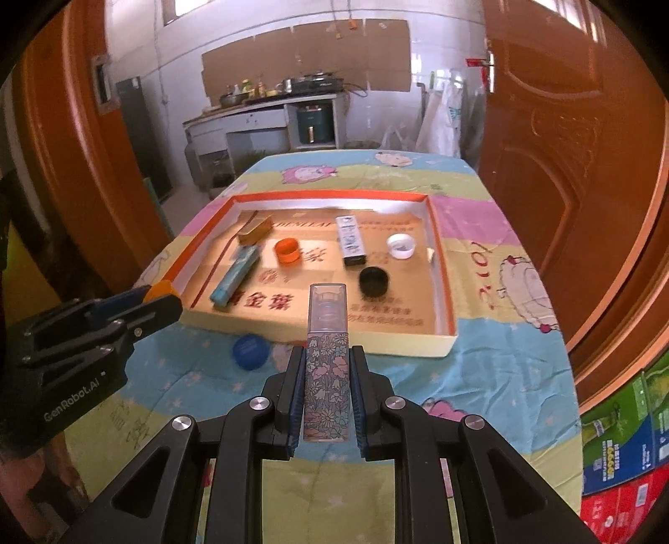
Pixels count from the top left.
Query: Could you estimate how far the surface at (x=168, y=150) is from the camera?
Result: 2.14 m.
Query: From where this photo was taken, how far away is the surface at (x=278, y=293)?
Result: 0.26 m.
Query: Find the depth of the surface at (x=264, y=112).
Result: 1.39 m.
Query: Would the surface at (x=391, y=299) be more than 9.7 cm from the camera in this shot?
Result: Yes.
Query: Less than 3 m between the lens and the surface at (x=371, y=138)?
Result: Yes.
